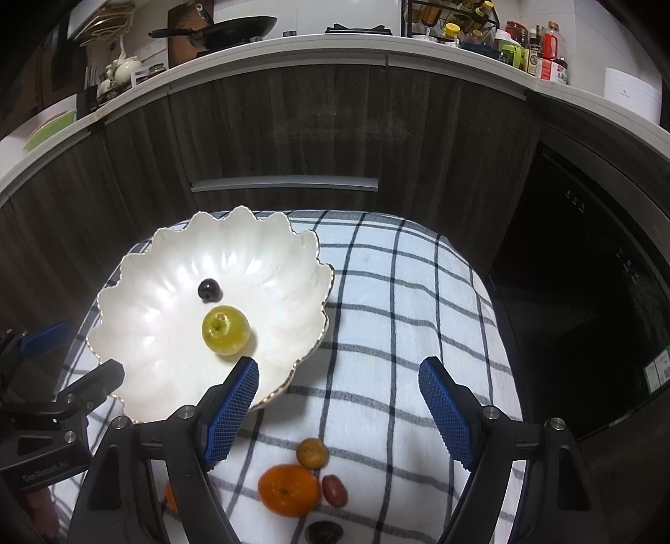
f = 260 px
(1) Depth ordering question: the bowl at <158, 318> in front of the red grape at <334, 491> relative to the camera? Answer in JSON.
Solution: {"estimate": false}
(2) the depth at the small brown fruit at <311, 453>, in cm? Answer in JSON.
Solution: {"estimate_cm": 17.1}
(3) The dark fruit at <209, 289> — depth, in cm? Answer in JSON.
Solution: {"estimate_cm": 28.0}
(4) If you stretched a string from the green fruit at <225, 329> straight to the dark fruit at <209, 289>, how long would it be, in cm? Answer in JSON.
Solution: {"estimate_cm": 8.4}
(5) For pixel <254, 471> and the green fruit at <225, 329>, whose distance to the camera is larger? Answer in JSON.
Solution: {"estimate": "green fruit at <225, 329>"}
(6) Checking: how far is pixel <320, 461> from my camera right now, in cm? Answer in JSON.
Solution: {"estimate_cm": 16.9}
